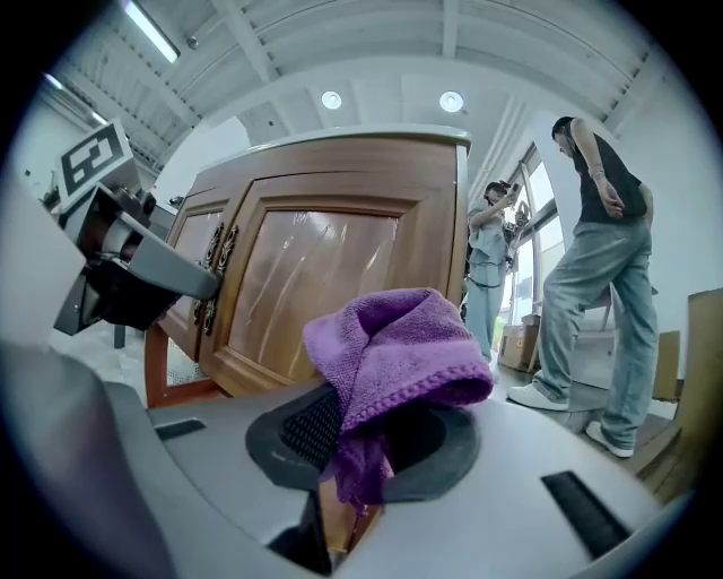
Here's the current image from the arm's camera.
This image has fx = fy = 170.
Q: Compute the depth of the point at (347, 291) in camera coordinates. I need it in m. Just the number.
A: 0.15
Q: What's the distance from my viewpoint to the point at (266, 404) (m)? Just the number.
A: 0.06
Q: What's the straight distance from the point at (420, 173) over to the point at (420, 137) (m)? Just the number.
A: 0.07
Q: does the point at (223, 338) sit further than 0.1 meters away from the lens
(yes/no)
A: Yes.
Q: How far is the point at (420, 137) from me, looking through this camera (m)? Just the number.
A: 0.16
